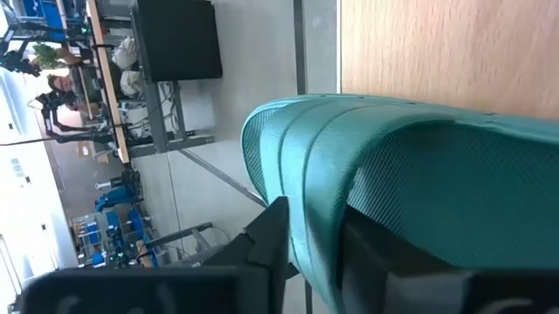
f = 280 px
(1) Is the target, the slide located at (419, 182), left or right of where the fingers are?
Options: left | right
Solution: right
